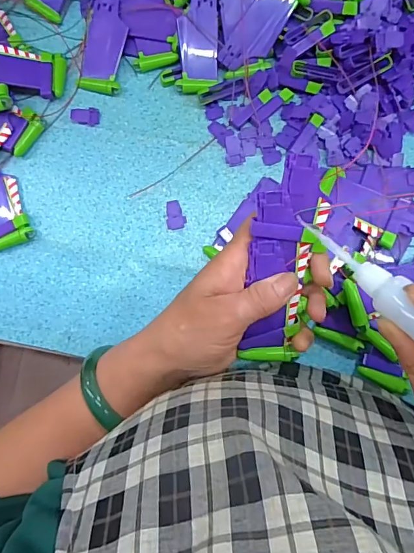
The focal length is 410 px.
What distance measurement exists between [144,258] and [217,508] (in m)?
0.225

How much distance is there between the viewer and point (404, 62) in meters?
0.346

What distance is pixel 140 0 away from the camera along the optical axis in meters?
0.354

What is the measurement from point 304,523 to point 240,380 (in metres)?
0.101

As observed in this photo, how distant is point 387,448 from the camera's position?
0.237 meters

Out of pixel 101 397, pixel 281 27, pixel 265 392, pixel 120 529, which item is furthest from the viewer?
pixel 281 27

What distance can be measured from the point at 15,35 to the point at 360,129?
34.0cm

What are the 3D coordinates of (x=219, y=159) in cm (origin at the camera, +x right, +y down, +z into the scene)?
(1.2, -10.9, 37.1)

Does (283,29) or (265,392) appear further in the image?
(283,29)

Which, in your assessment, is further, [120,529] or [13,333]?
[13,333]

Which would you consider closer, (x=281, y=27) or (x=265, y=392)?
(x=265, y=392)

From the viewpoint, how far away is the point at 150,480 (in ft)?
0.660

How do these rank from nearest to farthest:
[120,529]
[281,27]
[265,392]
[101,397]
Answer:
[120,529] < [265,392] < [101,397] < [281,27]

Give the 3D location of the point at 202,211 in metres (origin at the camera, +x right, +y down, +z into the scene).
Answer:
(-0.005, -0.061, 0.371)

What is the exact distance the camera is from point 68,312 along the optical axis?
374 millimetres

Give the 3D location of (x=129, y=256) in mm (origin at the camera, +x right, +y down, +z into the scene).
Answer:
(-71, -19, 371)

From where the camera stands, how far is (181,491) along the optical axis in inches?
7.73

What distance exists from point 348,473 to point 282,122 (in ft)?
0.922

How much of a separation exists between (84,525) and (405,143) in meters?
0.372

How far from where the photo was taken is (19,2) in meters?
0.368

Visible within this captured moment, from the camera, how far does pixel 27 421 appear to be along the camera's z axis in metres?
0.314

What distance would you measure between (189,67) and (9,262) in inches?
9.70

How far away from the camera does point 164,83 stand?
36.9cm
